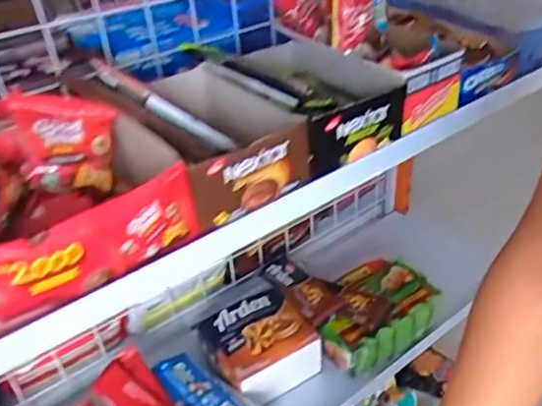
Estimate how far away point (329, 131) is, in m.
0.565
